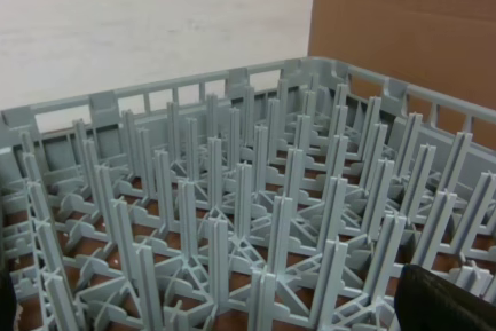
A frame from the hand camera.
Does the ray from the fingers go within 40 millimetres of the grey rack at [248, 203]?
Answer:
no
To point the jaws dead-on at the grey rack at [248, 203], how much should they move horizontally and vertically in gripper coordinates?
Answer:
right: 34 millimetres / down: 98 millimetres
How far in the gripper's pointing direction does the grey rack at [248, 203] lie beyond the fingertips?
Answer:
approx. 214 millimetres
